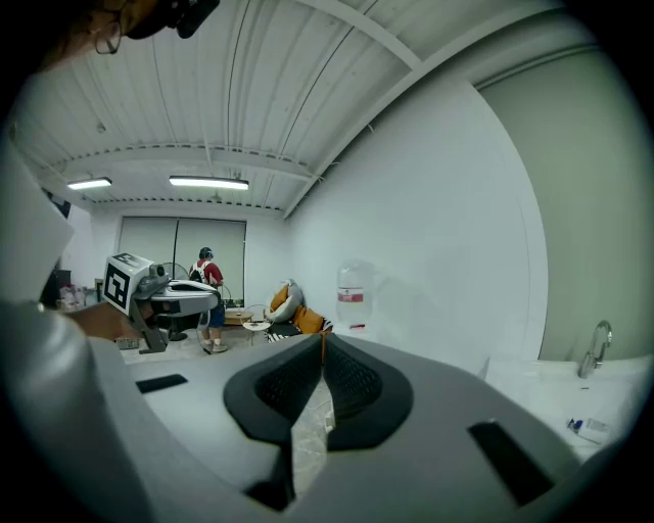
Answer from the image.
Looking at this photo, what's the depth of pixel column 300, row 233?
approx. 313.2 cm
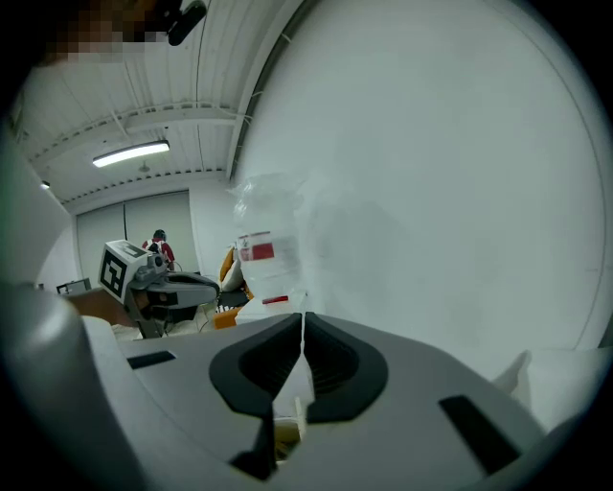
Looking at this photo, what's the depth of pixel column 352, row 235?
approx. 55.1 cm
